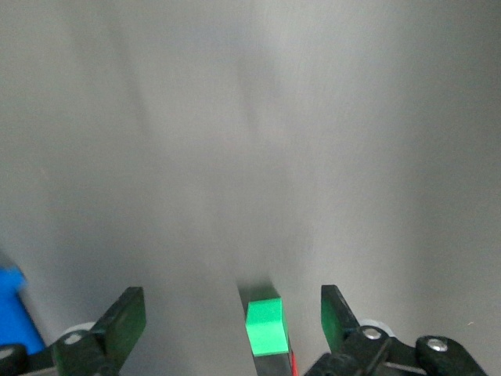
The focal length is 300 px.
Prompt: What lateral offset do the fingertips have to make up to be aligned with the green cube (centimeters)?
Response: 2.1 centimetres right

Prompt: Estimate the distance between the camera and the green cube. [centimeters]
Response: 27.1 centimetres

